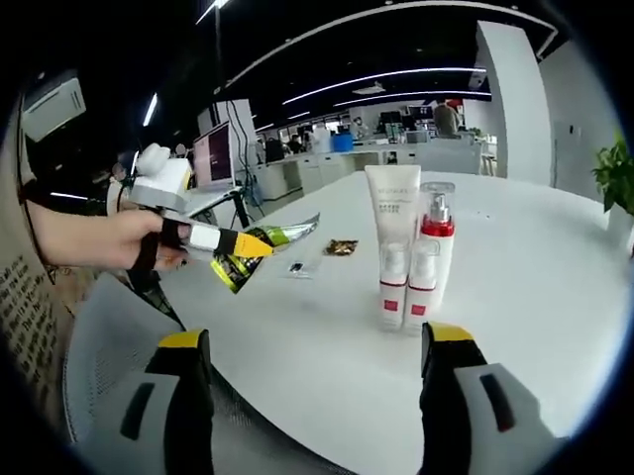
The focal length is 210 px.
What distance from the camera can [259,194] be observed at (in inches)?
144.68

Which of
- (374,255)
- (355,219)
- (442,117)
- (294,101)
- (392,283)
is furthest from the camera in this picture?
(294,101)

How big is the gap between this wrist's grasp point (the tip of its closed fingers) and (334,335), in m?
0.138

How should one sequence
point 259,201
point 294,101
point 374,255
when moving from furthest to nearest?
point 294,101, point 259,201, point 374,255

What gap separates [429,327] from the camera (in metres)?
0.094

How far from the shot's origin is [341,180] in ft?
3.428

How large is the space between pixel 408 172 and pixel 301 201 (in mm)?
661

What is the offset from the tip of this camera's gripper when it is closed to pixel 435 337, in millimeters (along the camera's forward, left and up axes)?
(-45, -48, 5)

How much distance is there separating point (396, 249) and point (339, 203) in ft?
1.785

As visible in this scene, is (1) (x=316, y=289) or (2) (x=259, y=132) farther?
(2) (x=259, y=132)

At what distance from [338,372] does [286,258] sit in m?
0.285

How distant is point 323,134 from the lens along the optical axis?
9.141 feet

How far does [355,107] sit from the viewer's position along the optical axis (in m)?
4.712

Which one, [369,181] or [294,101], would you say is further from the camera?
[294,101]

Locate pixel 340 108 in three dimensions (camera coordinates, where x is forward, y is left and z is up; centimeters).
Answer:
(480.3, -65.6, 343.2)

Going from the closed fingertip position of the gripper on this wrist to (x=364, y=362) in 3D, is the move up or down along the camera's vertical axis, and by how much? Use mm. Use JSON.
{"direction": "down", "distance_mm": 87}

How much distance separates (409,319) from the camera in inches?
7.97

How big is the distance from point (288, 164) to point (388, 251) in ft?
11.992

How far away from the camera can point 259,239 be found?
230mm

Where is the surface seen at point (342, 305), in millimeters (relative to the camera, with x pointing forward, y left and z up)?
(292, -39, -101)

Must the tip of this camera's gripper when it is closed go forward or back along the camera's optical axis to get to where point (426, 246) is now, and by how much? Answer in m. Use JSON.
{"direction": "forward", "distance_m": 0.047}

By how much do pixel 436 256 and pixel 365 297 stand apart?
15.1cm

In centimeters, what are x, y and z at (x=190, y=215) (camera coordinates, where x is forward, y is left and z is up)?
(53.7, 37.0, 6.3)

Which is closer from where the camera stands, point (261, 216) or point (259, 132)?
point (261, 216)

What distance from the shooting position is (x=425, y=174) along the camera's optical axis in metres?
0.906

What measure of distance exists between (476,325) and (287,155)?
4.001m

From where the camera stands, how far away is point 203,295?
37.4cm
